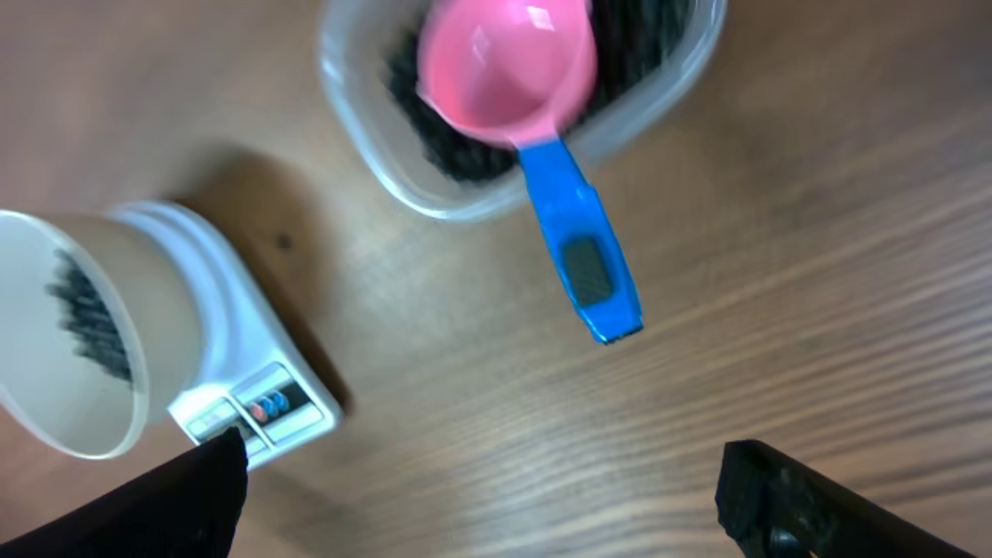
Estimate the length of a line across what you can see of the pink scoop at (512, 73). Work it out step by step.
Actual size ≈ 7.5 cm
Edges: (422, 73), (594, 73)
Size in the image = 594 - 422 = 172 px
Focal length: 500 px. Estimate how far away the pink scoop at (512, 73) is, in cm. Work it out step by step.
Distance = focal length · actual size / size in the image = 500 · 7.5 / 172 = 21.8 cm
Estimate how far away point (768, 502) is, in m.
0.083
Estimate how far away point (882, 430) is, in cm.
25.9
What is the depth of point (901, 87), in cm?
21.8
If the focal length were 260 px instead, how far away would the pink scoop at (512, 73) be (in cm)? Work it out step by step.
Distance = focal length · actual size / size in the image = 260 · 7.5 / 172 = 11.3 cm
